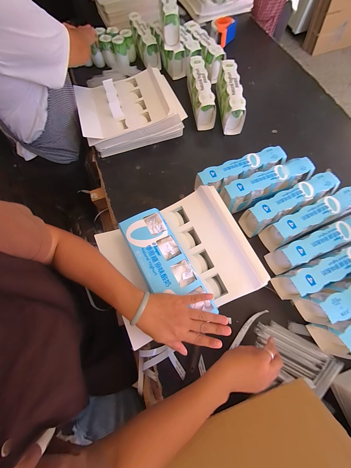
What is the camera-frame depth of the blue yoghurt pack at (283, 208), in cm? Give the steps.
Edge pixels: (240, 227), (335, 176)
Real span parallel to the image plane: about 32.0 cm
Apparent span = sqrt((335 - 240)^2 + (227 - 176)^2) = 108 px
Focal length: about 180 px
Distance = focal length * real span / apparent span = 180 * 32.0 / 108 = 53.3 cm
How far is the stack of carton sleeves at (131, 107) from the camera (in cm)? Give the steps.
Edge pixels: (81, 132), (183, 107)
Real span parallel to the image plane: about 40.1 cm
Apparent span = sqrt((183 - 81)^2 + (132 - 107)^2) = 105 px
Distance = focal length * real span / apparent span = 180 * 40.1 / 105 = 68.7 cm
